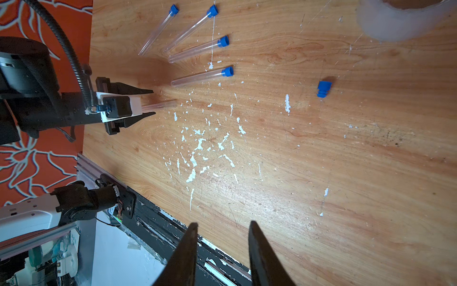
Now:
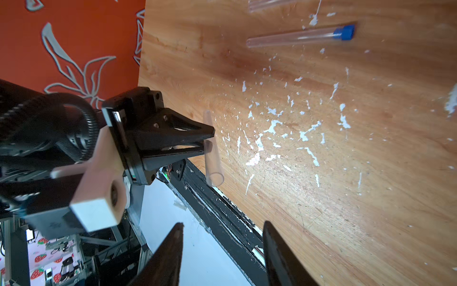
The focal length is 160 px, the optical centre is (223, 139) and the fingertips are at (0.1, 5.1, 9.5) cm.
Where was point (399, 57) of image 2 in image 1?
[258, 83]
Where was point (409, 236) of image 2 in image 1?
[294, 201]
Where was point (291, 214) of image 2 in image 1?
[225, 214]
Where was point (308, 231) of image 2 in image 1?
[239, 224]
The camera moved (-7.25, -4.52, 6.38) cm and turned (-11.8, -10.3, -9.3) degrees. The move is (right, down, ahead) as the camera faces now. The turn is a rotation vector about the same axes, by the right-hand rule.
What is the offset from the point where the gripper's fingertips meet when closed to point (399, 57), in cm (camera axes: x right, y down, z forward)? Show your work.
Same point in image 1: (258, 83)
Lens distortion: small
With the camera's turn undone = (258, 83) rotated by (11.8, 10.3, 9.3) degrees = (308, 48)
Shift in x = 308 - 399 = -91 px
Pixels from centre = 308 - 223 = 85 px
Depth = (focal length * move right - pixels from centre * move ahead) / shift = (160 * (-7.25) - 85 * 6.38) / (-91) = (-1160 - 542.3) / (-91) = -1702.3 / (-91) = 18.7 cm
Right of the camera: about 20.6 cm
Down from the camera: about -8.9 cm
From the fingertips = (right, down, depth) - fingertips = (20.6, -8.9, 18.7) - (0.1, 5.1, 9.5) = (20.5, -14.0, 9.2) cm
Between the fingers? no
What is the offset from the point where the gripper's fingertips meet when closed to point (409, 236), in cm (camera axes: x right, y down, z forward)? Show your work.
Same point in image 1: (294, 201)
Lens distortion: small
With the camera's turn undone = (294, 201) rotated by (11.8, 10.3, 9.3) degrees = (316, 182)
Shift in x = 316 - 409 = -93 px
Pixels from centre = 316 - 223 = 93 px
Depth = (focal length * move right - pixels from centre * move ahead) / shift = (160 * (-7.25) - 93 * 6.38) / (-93) = (-1160 - 593.34) / (-93) = -1753.34 / (-93) = 18.9 cm
Right of the camera: about 22.0 cm
Down from the camera: about 10.8 cm
From the fingertips = (right, down, depth) - fingertips = (22.0, 10.8, 18.9) - (0.1, 5.1, 9.5) = (21.9, 5.7, 9.4) cm
Between the fingers? no
